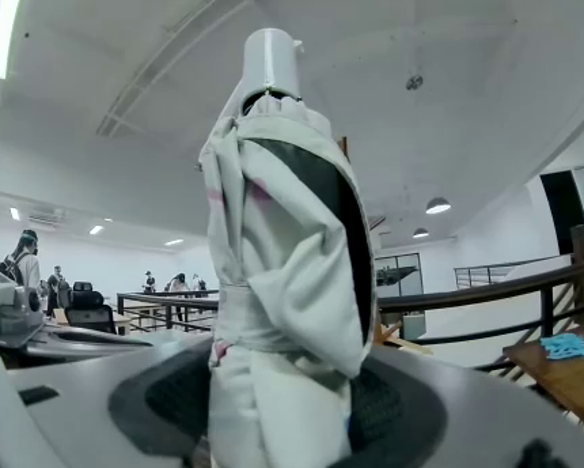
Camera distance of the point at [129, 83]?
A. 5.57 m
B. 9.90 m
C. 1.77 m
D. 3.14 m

C. 1.77 m

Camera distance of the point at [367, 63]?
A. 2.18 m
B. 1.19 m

A. 2.18 m

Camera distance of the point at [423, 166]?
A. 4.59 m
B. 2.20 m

A. 4.59 m

